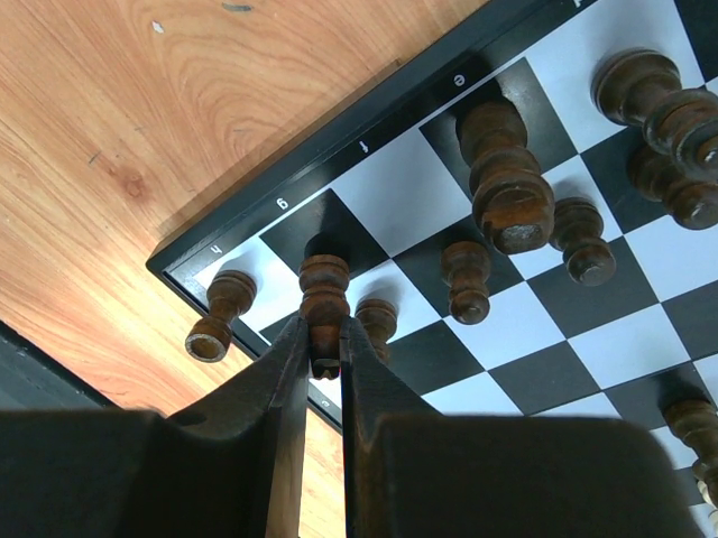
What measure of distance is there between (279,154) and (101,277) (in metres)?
0.101

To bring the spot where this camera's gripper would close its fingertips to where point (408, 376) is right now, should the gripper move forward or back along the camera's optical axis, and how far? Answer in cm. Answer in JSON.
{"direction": "forward", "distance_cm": 4.4}

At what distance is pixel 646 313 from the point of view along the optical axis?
0.535ft

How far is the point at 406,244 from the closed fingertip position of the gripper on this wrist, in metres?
0.037

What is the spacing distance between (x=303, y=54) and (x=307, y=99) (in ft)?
0.043

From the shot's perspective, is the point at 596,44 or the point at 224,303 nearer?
the point at 596,44

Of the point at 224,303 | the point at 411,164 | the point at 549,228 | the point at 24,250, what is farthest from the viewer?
the point at 24,250

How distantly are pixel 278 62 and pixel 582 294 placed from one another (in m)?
0.122

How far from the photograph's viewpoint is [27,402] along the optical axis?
0.853 feet

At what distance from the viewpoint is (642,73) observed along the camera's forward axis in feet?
0.359

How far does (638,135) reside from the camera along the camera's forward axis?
0.129 m

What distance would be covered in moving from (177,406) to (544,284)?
0.191m

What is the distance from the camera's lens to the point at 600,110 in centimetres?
12.3

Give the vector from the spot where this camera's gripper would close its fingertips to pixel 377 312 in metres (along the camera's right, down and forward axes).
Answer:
(0.017, -0.004, 0.021)

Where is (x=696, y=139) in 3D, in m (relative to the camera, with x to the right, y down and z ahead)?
(0.059, -0.023, 0.085)

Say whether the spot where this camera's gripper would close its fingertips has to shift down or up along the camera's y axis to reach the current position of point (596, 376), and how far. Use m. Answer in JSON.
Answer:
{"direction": "down", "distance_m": 0.021}

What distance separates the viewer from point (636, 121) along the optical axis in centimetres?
10.8

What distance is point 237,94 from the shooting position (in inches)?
5.86

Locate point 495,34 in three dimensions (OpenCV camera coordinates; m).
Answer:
(0.033, -0.058, 0.118)

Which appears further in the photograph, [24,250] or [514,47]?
[24,250]

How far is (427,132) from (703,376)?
0.453ft

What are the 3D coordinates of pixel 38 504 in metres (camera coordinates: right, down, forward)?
(-0.020, 0.015, 0.029)

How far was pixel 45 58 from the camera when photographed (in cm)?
14.7

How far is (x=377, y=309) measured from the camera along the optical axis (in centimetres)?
17.0

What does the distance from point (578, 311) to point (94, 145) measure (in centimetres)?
17.6

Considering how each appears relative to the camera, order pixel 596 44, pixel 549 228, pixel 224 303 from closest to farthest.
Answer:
pixel 549 228 < pixel 596 44 < pixel 224 303

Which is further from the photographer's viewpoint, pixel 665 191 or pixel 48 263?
pixel 48 263
